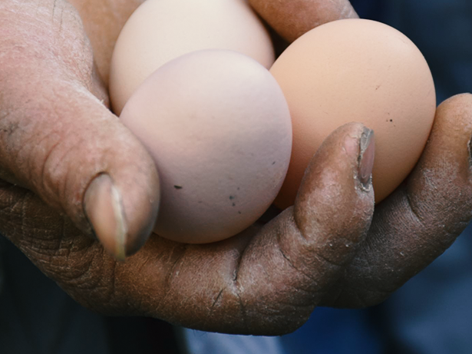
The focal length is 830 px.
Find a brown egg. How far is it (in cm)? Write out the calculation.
Position in the image: (357, 95)
Edges: (306, 34), (412, 167)
Size in pixels = √((412 − 306)² + (167 − 34)²) = 170 px
Real size ≈ 4.6 cm
Distance = focal length × real size / size in pixels = 830 × 4.6 / 170 = 22.5 cm
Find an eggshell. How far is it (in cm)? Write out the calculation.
Position in the image: (212, 142)
Edges: (207, 50), (216, 239)
Size in pixels = √((216 − 207)² + (239 − 50)²) = 189 px
Real size ≈ 4.6 cm
Distance = focal length × real size / size in pixels = 830 × 4.6 / 189 = 20.2 cm
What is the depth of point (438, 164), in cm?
23.0
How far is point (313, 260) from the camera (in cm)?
20.3
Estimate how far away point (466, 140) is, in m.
0.22
